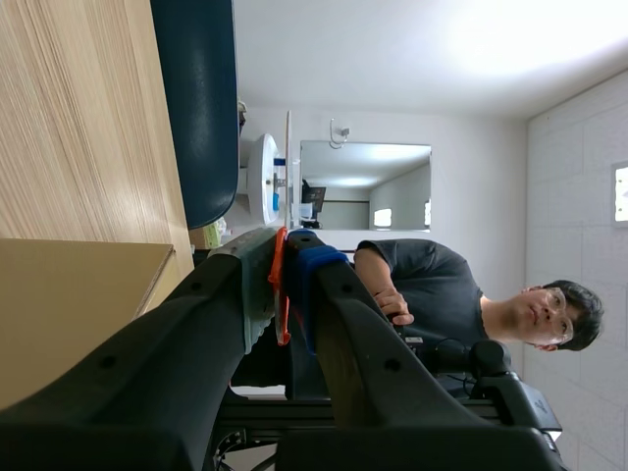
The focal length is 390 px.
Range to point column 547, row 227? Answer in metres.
About 2.41 m
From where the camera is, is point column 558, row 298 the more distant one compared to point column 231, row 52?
Yes
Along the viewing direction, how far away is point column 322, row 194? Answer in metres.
About 2.99 m
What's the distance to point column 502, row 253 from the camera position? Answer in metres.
About 2.65 m
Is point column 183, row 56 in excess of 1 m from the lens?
No
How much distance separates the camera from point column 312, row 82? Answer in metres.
About 2.23 m
